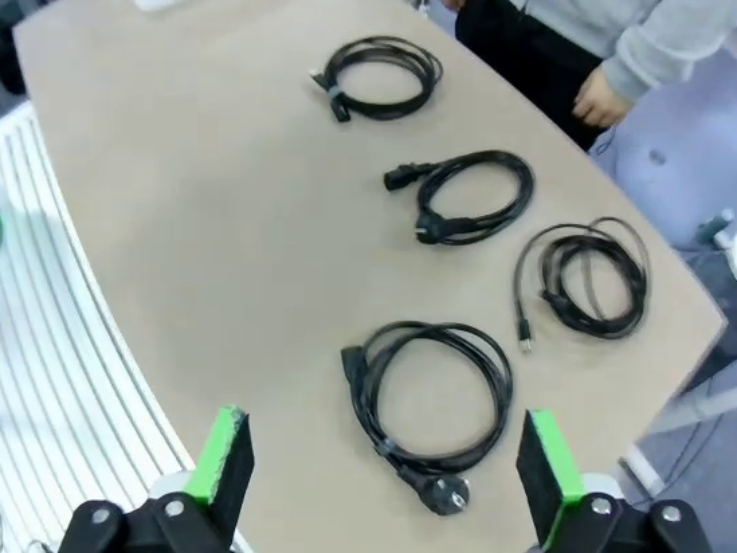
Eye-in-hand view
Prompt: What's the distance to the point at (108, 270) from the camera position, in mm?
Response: 501 mm

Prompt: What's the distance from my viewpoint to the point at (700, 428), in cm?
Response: 131.0 cm

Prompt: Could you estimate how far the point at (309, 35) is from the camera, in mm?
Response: 669 mm

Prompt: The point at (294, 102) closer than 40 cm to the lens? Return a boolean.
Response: False

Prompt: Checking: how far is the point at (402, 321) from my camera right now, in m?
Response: 0.492 m

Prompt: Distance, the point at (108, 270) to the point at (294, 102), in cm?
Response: 31.7 cm

